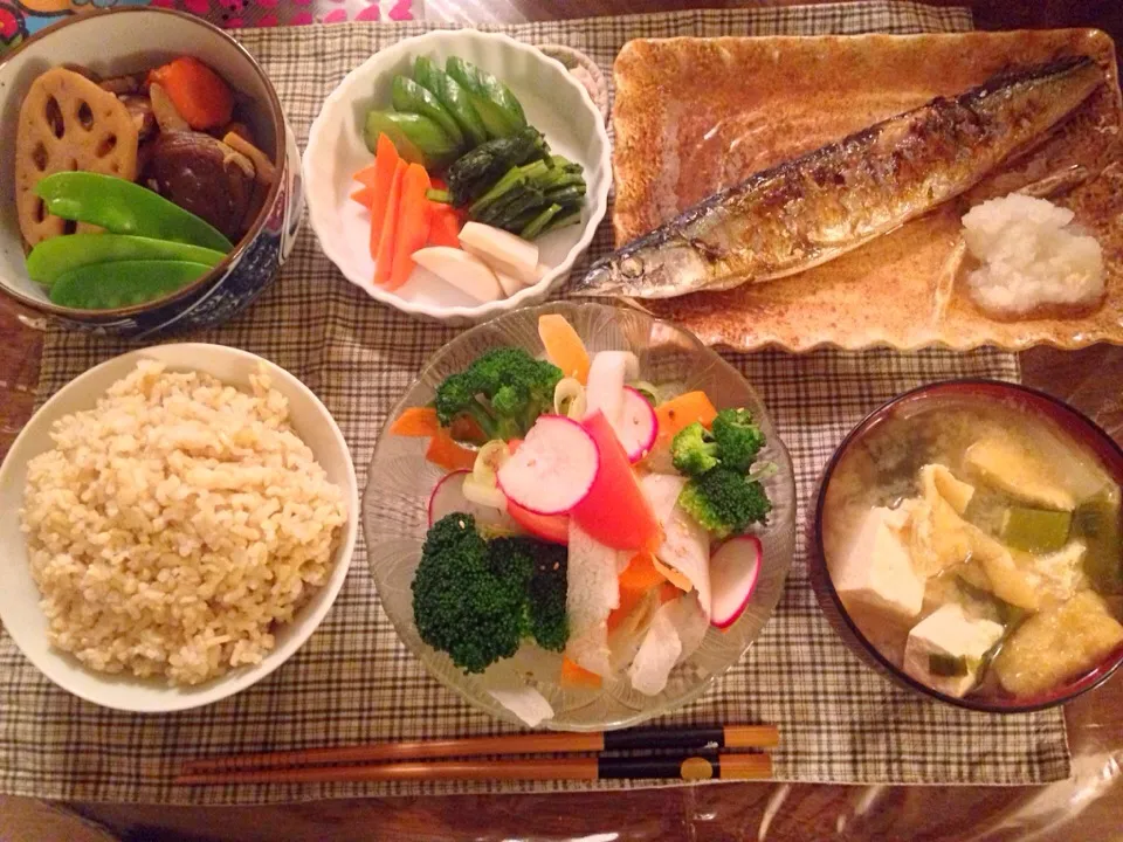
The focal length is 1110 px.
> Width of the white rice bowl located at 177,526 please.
About 10.9 cm, judging by the image.
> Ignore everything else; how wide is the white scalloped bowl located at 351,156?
The white scalloped bowl located at 351,156: about 12.2 cm.
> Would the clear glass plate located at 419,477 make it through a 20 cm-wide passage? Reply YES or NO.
YES
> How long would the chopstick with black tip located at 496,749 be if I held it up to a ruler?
around 21.8 cm
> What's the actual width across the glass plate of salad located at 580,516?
It's about 14.7 cm across.
